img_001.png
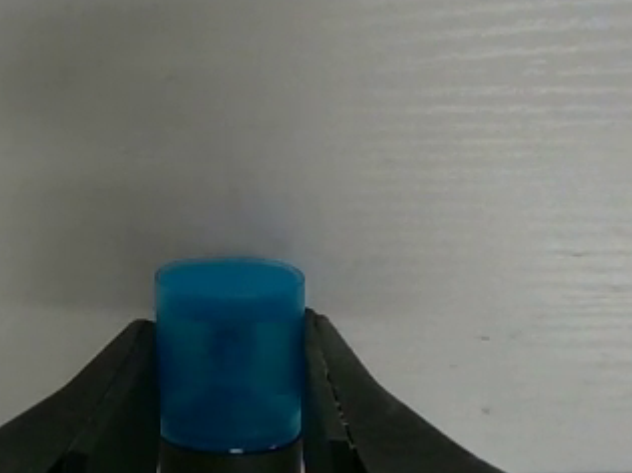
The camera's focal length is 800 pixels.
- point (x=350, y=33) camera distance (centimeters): 13.9
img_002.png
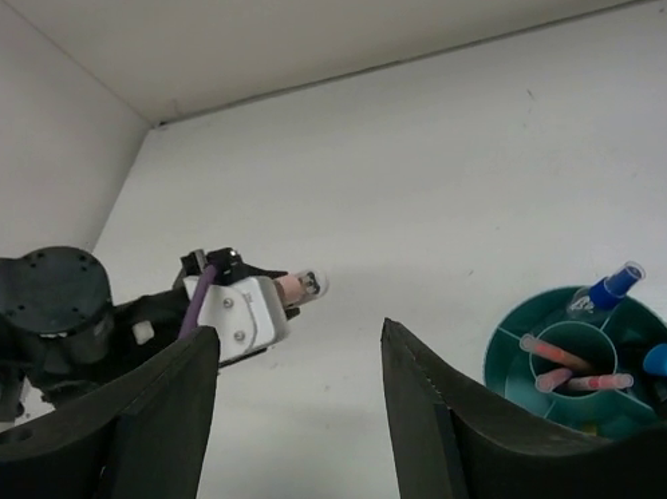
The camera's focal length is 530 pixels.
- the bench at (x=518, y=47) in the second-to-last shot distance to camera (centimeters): 14.1
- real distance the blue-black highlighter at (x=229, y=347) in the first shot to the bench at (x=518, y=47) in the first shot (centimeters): 7.2
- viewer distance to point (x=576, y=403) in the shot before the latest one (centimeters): 17.1
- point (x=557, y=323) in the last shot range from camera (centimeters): 45.3
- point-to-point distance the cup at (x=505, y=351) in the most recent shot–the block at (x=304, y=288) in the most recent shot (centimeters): 19.2
